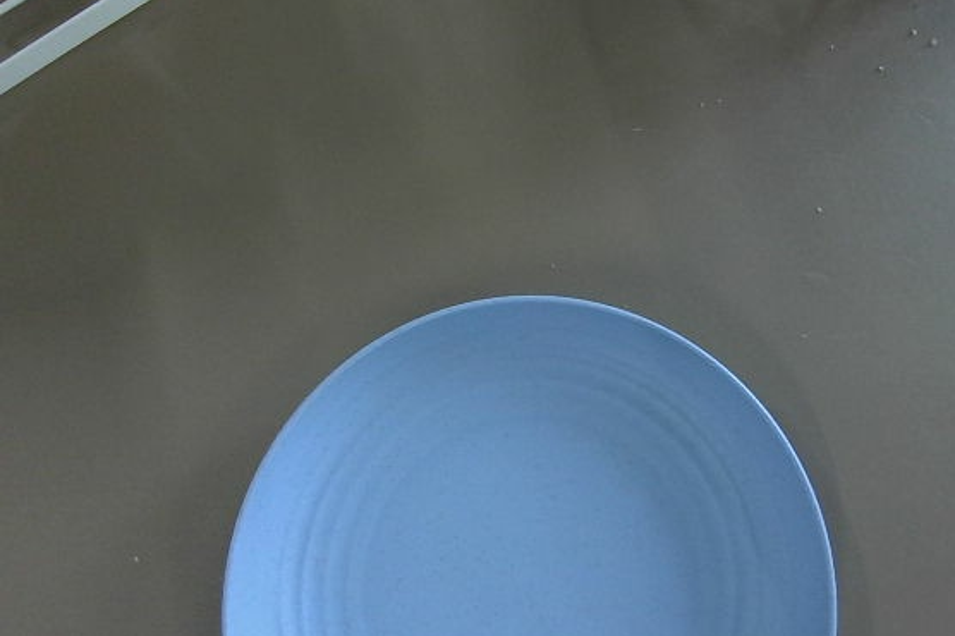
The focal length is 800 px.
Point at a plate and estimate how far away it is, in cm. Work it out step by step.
Location: (533, 518)
Endpoints: (241, 513), (820, 513)
Apparent size = 820 - 241 = 579 px
Real size ~ 22.1 cm
Distance from the camera = focal length * real size / apparent size = 800 * 22.1 / 579 = 30.5 cm
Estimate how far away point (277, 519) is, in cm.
30.3
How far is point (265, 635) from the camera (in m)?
0.297
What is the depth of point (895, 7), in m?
0.374
